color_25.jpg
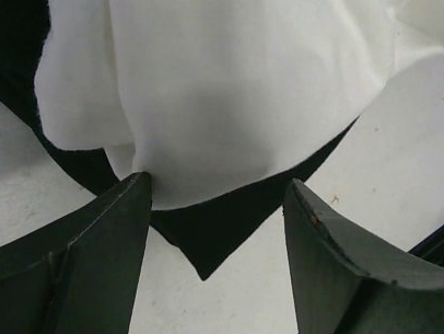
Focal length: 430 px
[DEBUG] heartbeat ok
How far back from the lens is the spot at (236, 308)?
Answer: The distance between the camera and the spot at (236, 308) comes out to 29.7 cm.
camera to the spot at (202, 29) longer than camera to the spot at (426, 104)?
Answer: nope
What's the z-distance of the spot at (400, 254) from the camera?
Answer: The spot at (400, 254) has a depth from the camera of 8.3 cm.
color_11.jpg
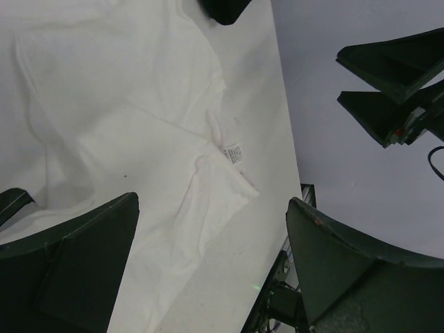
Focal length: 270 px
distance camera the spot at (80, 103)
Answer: From the lens, the spot at (80, 103) is about 20.0 cm away.
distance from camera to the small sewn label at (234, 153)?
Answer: From the lens, the small sewn label at (234, 153) is about 33.3 cm away.
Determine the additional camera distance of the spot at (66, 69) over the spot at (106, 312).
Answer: Along the optical axis, the spot at (66, 69) is offset behind the spot at (106, 312) by 7.8 cm.
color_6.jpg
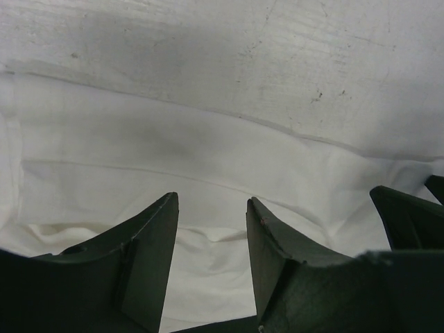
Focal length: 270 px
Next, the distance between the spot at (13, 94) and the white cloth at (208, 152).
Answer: The spot at (13, 94) and the white cloth at (208, 152) are 12.5 cm apart.
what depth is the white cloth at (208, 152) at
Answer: The white cloth at (208, 152) sits 20.9 cm from the camera.
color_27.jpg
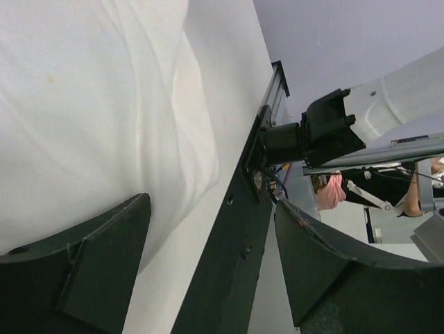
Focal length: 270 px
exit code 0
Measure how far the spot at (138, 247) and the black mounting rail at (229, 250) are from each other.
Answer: Straight-line distance, the spot at (138, 247) to the black mounting rail at (229, 250): 18.6 cm.
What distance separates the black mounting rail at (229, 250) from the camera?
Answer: From the lens, the black mounting rail at (229, 250) is about 30.1 cm away.
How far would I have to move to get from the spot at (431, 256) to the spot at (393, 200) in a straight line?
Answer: The real-world distance between the spot at (431, 256) and the spot at (393, 200) is approximately 73.6 cm.
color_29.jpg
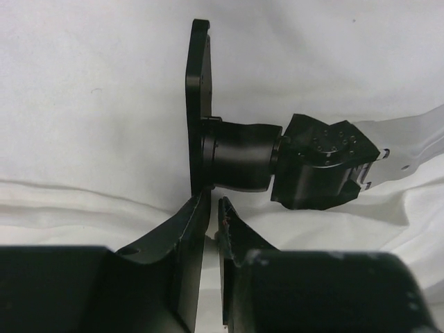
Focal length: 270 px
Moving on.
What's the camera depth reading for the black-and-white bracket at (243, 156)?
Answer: Measured from the camera, the black-and-white bracket at (243, 156) is 13.8 cm away.
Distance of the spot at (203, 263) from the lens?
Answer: Looking through the camera, the spot at (203, 263) is about 17.9 cm away.
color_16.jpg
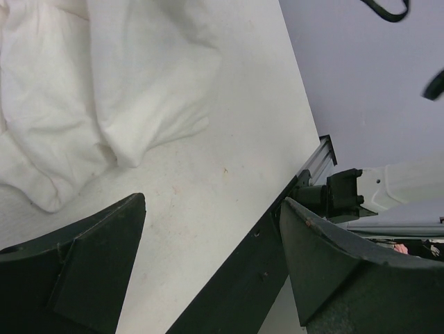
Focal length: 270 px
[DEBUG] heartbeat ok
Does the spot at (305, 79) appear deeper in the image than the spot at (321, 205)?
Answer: yep
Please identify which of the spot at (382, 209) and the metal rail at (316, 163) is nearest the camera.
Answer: Between the spot at (382, 209) and the metal rail at (316, 163), the one closer to the camera is the spot at (382, 209).
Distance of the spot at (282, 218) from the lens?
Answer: The spot at (282, 218) lies at roughly 14.1 cm from the camera.
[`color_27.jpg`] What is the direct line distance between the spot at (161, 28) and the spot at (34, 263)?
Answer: The vector from the spot at (161, 28) to the spot at (34, 263) has a length of 17.1 cm.
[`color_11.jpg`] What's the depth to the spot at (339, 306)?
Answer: Relative to the camera, the spot at (339, 306) sits at a depth of 8.2 cm.
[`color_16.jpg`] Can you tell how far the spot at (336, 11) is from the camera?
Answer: The distance between the lens and the spot at (336, 11) is 64.4 cm.
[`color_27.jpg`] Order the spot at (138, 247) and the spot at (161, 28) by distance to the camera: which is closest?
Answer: Between the spot at (161, 28) and the spot at (138, 247), the nearer to the camera turns out to be the spot at (138, 247).
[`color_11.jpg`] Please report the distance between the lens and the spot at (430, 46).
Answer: Relative to the camera, the spot at (430, 46) sits at a depth of 21.6 cm.
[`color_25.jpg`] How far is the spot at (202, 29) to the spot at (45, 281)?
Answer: The Euclidean distance from the spot at (202, 29) to the spot at (45, 281) measures 7.1 cm.
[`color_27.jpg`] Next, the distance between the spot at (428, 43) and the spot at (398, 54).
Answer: Going straight from the spot at (428, 43) to the spot at (398, 54) covers 5.2 cm.
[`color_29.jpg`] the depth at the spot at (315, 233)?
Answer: From the lens, the spot at (315, 233) is about 17.0 cm away.
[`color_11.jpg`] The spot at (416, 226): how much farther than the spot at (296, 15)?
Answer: The camera's distance to the spot at (416, 226) is greater than its distance to the spot at (296, 15) by 14.2 cm.
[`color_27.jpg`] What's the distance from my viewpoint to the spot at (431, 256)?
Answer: Seen from the camera, the spot at (431, 256) lies at a depth of 65.8 cm.
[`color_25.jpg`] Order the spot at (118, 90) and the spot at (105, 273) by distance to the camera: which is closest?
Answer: Out of the spot at (118, 90) and the spot at (105, 273), closest to the camera is the spot at (105, 273).
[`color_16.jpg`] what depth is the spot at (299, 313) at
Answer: Along the camera's viewing axis, the spot at (299, 313) is 11.0 cm out.
